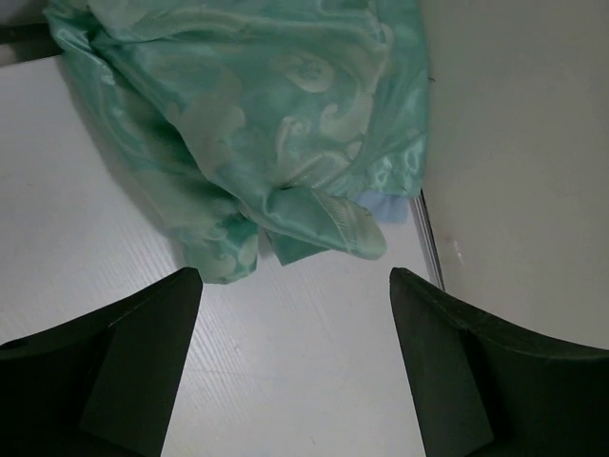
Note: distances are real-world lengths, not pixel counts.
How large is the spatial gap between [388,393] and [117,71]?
444mm

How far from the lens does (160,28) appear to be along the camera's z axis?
0.730ft

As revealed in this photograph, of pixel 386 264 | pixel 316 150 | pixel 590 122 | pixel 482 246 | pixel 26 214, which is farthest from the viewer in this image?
pixel 482 246

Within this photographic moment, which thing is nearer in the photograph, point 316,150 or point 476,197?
point 316,150

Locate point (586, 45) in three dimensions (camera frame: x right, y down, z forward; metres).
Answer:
(0.251, -0.170, 0.332)

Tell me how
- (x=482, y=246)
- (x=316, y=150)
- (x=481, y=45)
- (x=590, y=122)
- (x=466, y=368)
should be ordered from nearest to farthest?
(x=466, y=368) < (x=316, y=150) < (x=590, y=122) < (x=481, y=45) < (x=482, y=246)

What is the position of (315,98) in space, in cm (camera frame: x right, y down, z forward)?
(0.6, -10.0, 27.5)

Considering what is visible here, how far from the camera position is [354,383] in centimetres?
42.2

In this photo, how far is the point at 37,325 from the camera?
22.2cm

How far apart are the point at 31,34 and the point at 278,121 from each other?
0.499 ft

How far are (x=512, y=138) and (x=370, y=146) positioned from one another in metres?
0.179

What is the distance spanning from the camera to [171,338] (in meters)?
0.119

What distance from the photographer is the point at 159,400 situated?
10.9 centimetres

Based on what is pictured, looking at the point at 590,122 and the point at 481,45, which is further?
the point at 481,45

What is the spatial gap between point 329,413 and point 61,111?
36.2 cm

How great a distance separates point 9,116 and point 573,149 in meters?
0.474

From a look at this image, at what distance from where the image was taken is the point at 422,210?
52.0cm

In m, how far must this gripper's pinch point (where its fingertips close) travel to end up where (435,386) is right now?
0.070

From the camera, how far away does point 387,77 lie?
1.217 ft

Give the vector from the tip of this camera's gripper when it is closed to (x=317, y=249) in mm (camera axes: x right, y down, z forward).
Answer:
(14, -3, 155)

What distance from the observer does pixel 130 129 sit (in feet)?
0.742

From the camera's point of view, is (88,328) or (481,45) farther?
(481,45)

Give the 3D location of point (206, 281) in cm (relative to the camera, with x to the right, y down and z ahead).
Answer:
(-7.2, 3.4, 26.5)

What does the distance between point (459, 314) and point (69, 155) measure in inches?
9.56

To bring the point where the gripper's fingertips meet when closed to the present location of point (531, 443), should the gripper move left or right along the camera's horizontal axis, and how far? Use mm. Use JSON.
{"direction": "right", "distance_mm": 43}

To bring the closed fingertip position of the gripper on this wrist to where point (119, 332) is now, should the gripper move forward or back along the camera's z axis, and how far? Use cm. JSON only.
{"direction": "back", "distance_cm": 6.3}

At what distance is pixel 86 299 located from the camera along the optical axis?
9.43 inches
